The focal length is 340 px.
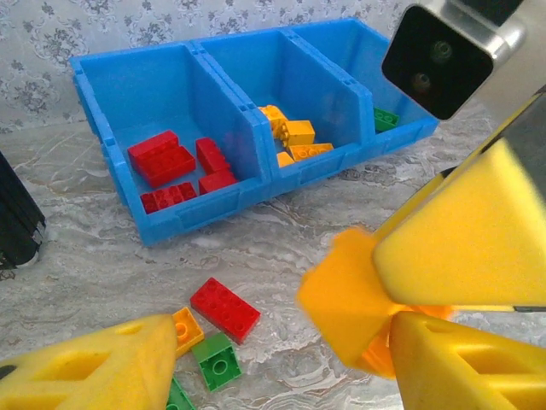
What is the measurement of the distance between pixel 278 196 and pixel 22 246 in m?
0.281

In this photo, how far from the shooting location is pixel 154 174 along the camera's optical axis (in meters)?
0.412

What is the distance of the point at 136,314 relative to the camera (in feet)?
1.071

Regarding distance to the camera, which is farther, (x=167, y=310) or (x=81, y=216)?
(x=81, y=216)

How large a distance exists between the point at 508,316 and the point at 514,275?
39.0 centimetres

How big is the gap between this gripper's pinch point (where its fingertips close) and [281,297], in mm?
271

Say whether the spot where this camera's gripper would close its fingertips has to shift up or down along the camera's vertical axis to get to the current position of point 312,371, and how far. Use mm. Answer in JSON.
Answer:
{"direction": "down", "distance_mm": 120}

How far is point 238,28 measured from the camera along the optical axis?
20.45 inches

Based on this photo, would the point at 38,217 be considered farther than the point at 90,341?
Yes

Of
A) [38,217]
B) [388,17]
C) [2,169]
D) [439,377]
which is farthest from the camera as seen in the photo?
[388,17]

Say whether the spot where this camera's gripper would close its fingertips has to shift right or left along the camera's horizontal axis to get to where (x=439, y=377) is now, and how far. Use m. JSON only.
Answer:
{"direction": "right", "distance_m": 0.031}

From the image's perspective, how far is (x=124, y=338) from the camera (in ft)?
0.242

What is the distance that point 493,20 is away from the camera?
11.5 centimetres

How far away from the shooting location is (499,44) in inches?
4.62

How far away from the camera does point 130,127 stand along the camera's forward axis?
487 mm

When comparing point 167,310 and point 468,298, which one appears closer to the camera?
point 468,298

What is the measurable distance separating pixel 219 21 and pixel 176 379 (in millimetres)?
476

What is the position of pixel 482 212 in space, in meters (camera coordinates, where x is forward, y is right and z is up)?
(0.068, 0.042, -0.001)

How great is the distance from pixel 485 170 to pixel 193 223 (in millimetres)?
327

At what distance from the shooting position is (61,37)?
429 mm

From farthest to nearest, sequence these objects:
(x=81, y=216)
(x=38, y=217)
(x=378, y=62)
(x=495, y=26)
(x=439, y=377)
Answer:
(x=378, y=62), (x=81, y=216), (x=38, y=217), (x=495, y=26), (x=439, y=377)

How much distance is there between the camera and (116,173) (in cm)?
30.6

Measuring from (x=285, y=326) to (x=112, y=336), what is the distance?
11.05 inches

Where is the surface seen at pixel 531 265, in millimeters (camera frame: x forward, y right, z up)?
(63, 48, -11)

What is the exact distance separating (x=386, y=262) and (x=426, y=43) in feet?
0.332

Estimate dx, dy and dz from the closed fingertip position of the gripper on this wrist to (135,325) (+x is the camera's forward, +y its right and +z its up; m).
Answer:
(-0.011, -0.036, 0.005)

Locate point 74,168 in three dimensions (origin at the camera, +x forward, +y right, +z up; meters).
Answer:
(0.436, -0.266, 0.048)
